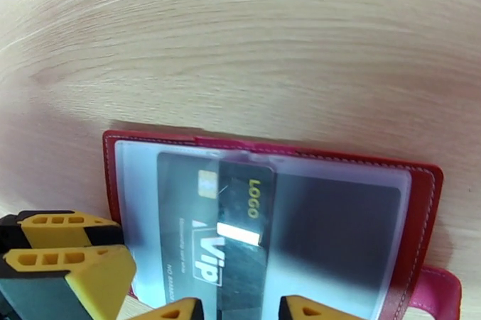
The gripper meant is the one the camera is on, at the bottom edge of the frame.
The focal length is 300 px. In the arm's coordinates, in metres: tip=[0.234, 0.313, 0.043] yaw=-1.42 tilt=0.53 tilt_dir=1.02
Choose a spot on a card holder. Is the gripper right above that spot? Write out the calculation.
Card holder: at (428, 222)
Going straight down, the gripper lands at: (273, 270)
Gap right in the image ≈ 0.060 m
Gap up in the image ≈ 0.025 m
Image right, in the arm's axes = (cos(yaw), sin(yaw)) = (cos(-1.42), sin(-1.42)) = (0.150, -0.989)
Image up, in the arm's axes = (-sin(yaw), cos(yaw)) = (0.989, 0.150)
Move = gap right × image right + gap up × image up = 0.060 × (0.150, -0.989) + 0.025 × (0.989, 0.150) = (0.034, -0.056) m
Goal = tip + move = (0.234, 0.313) + (0.034, -0.056) = (0.268, 0.257) m
Distance to move = √(0.034² + (-0.056)²) = 0.066 m
Lined up (within 0.02 m)? 0.066 ≥ 0.02, so no
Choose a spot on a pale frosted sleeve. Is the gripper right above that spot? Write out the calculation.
Pale frosted sleeve: at (341, 243)
Going straight down, the gripper lands at: (273, 270)
Gap right in the image ≈ 0.027 m
Gap up in the image ≈ 0.016 m
Image right, in the arm's axes = (cos(yaw), sin(yaw)) = (cos(-1.42), sin(-1.42)) = (0.150, -0.989)
Image up, in the arm's axes = (-sin(yaw), cos(yaw)) = (0.989, 0.150)
Move = gap right × image right + gap up × image up = 0.027 × (0.150, -0.989) + 0.016 × (0.989, 0.150) = (0.020, -0.024) m
Goal = tip + move = (0.234, 0.313) + (0.020, -0.024) = (0.254, 0.289) m
Distance to move = √(0.020² + (-0.024)²) = 0.031 m
Lined up (within 0.02 m)? 0.031 ≥ 0.02, so no
